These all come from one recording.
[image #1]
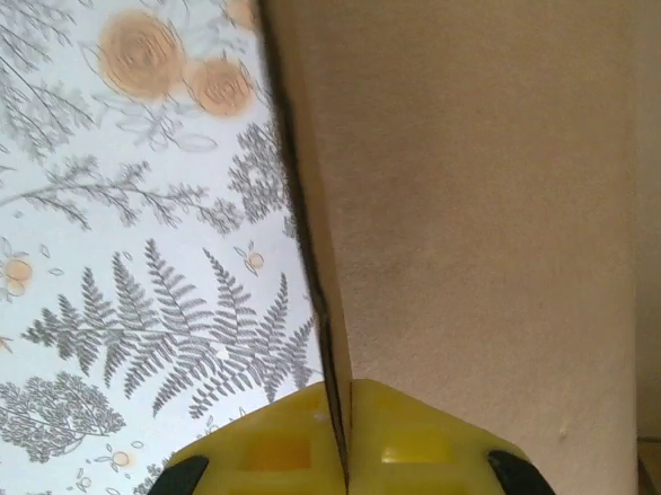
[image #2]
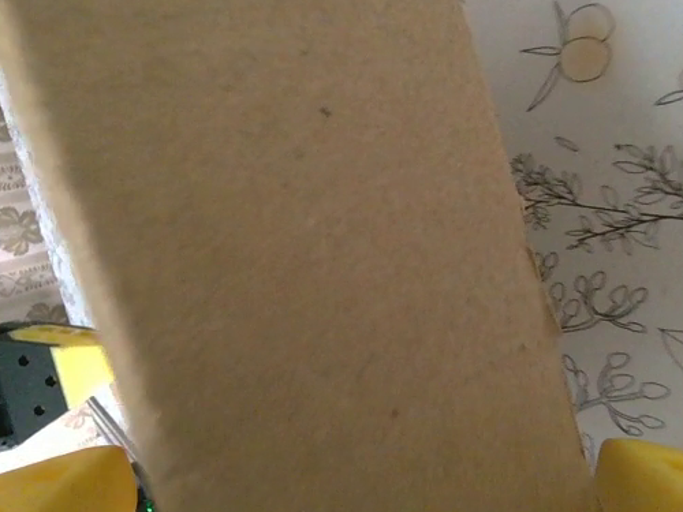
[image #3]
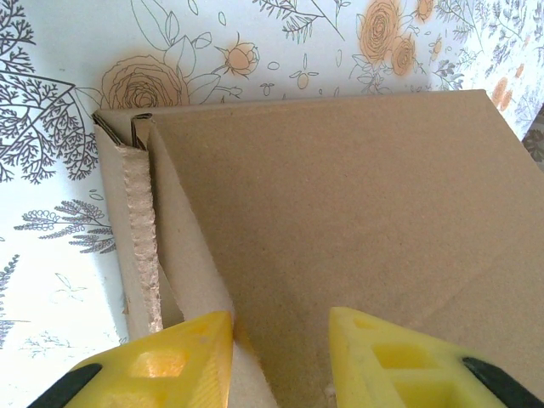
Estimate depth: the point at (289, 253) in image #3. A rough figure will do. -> 116 millimetres.
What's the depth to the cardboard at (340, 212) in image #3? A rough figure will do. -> 137 millimetres.
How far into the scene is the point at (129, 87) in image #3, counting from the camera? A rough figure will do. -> 144 millimetres.
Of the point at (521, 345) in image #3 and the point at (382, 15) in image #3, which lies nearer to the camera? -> The point at (521, 345) in image #3.
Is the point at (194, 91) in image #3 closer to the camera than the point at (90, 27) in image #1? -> Yes.
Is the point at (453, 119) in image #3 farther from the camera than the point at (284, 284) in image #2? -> Yes.
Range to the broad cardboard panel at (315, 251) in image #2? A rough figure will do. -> 64 millimetres.
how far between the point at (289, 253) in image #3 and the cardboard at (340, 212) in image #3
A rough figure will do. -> 33 millimetres.
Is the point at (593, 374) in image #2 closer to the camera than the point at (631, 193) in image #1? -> Yes.
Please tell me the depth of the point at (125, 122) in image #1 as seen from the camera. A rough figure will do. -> 222 millimetres.
